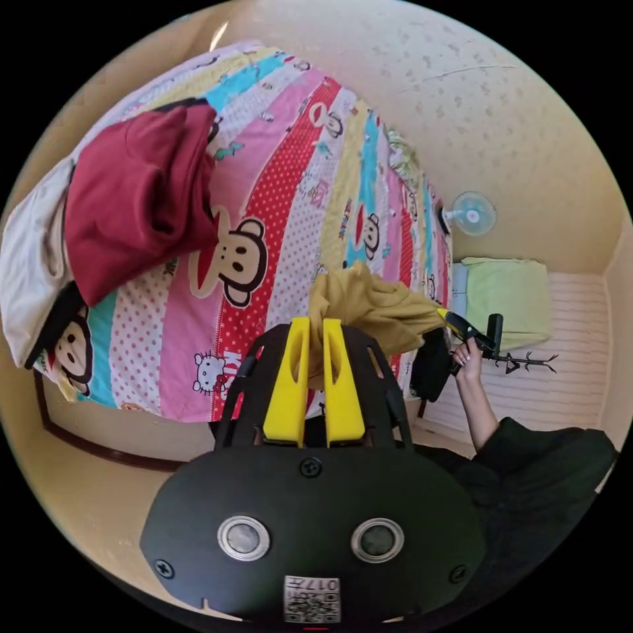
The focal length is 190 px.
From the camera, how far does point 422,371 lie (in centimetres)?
85.5

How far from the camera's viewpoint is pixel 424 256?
0.935m

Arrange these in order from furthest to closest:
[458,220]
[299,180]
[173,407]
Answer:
[458,220] → [299,180] → [173,407]

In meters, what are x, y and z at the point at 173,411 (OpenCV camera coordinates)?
(-0.316, 0.192, 0.305)

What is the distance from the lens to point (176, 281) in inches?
11.90

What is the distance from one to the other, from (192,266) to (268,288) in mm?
177

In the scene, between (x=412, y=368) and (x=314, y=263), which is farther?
(x=412, y=368)

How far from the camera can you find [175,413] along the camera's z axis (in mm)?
308

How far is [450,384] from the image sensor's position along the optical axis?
6.889ft

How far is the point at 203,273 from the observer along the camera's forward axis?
33.7cm

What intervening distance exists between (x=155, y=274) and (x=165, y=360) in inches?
6.73

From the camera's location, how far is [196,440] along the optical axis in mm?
803

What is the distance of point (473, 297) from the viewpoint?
5.473 feet

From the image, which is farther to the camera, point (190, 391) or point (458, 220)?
point (458, 220)

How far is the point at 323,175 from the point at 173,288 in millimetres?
535

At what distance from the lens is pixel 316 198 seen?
47.8 centimetres

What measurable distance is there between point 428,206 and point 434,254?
1.186 feet

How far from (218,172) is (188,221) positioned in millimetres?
285

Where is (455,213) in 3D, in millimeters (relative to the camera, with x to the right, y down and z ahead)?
(1057, -845, 1045)

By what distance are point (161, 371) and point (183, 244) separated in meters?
0.263

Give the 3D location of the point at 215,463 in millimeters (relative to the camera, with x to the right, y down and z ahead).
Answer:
(-34, 46, 45)

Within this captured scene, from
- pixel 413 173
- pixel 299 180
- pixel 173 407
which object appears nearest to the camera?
pixel 173 407

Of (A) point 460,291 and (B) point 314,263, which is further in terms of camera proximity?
(A) point 460,291
